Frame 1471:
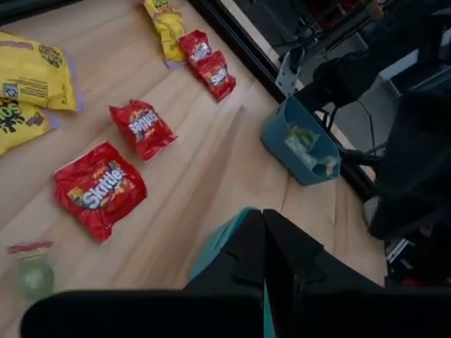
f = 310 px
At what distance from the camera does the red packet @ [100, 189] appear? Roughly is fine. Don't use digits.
ten inches

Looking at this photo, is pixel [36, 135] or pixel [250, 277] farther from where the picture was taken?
pixel [36, 135]

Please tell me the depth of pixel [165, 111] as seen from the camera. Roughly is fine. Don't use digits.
fifteen inches

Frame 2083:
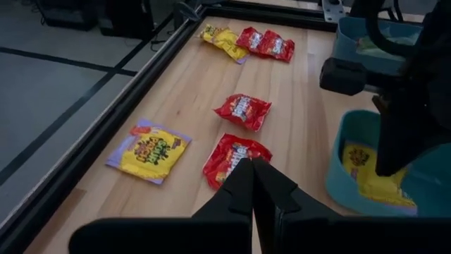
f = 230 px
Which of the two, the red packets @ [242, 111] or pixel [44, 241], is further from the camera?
the red packets @ [242, 111]

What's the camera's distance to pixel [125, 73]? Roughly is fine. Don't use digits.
seventy-one inches

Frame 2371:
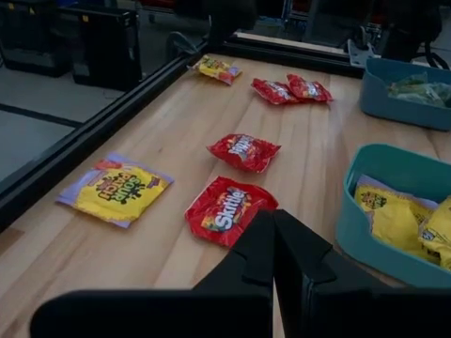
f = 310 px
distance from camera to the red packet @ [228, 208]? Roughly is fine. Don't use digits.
ten inches

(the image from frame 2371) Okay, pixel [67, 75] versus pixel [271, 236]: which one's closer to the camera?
pixel [271, 236]

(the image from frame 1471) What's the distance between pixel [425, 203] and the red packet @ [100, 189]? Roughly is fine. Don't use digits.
ten inches

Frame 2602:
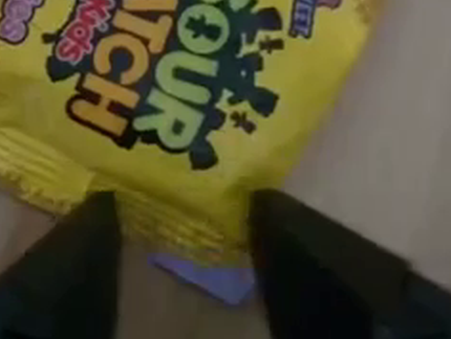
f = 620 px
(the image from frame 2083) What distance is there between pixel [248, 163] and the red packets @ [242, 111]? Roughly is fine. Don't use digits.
eight inches

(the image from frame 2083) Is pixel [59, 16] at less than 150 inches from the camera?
yep

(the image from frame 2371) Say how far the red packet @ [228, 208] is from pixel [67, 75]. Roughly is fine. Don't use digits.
one hundred five inches

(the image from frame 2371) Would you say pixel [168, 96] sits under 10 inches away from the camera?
nope

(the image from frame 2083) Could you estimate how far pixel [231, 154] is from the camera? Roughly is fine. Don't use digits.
eleven inches

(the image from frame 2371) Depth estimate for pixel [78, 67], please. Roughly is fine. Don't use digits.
ninety-two inches

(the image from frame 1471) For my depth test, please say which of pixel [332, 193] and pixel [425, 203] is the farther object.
pixel [332, 193]

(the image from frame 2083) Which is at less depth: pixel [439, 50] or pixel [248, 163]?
pixel [248, 163]

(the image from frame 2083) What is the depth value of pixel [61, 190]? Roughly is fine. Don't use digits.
nine inches

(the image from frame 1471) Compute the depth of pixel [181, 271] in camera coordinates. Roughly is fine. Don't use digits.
twelve inches

